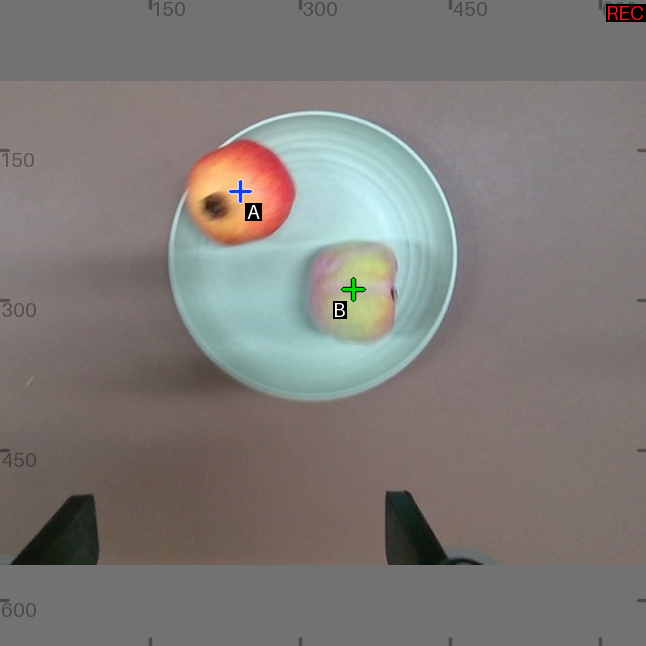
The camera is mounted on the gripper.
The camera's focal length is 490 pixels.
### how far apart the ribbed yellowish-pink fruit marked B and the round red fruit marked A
4.0in

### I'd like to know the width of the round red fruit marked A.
2.8in

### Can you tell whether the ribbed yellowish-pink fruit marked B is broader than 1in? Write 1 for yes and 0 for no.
1

